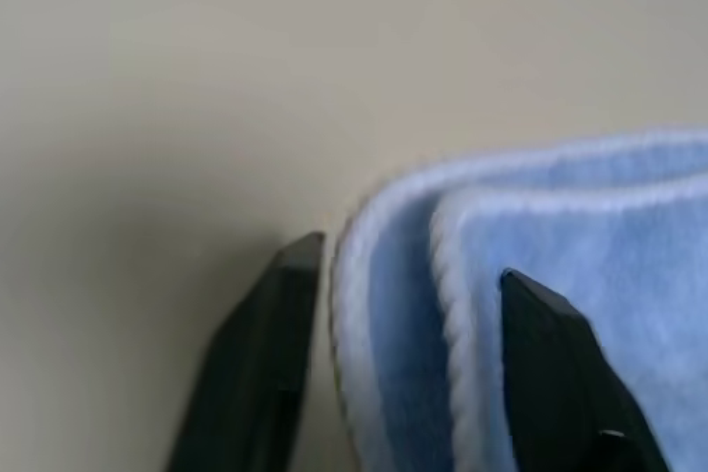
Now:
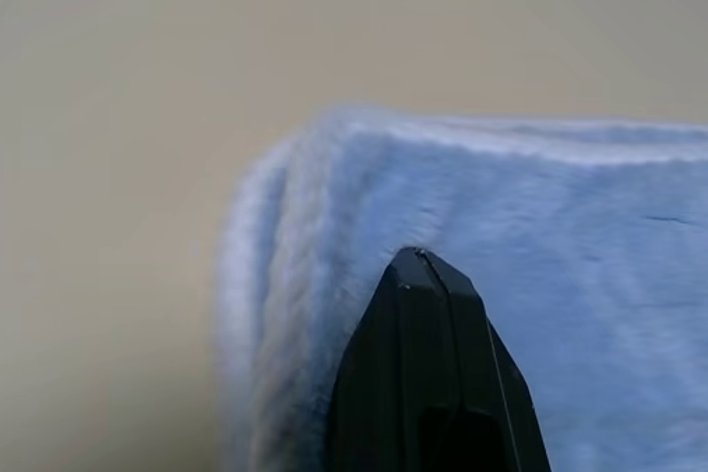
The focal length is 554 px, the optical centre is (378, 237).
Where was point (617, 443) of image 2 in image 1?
hidden
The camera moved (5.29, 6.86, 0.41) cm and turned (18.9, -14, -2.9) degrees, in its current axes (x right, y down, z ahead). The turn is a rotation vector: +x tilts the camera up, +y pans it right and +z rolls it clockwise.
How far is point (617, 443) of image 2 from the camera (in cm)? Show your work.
In image 1: hidden, so can't triangulate
Depth ≈ 13.4 cm
